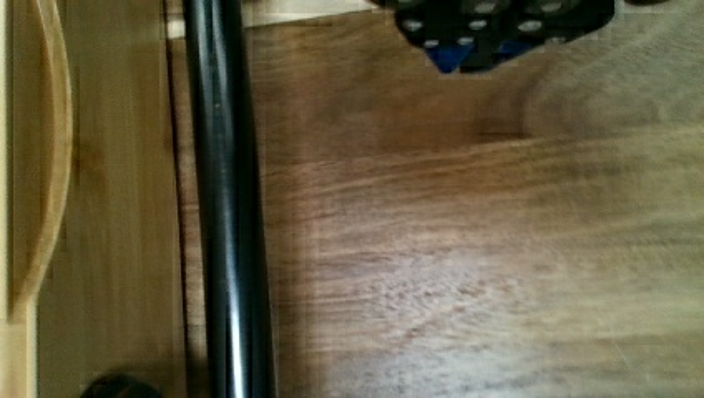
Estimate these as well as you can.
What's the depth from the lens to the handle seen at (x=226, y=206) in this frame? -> 0.174 m
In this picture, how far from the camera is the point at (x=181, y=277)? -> 0.240 m
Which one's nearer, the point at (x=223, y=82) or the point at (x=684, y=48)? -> the point at (x=223, y=82)
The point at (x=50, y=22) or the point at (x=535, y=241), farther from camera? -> the point at (x=535, y=241)
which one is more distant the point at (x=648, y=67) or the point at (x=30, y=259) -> the point at (x=648, y=67)
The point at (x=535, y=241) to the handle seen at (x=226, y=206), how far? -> 0.133 m
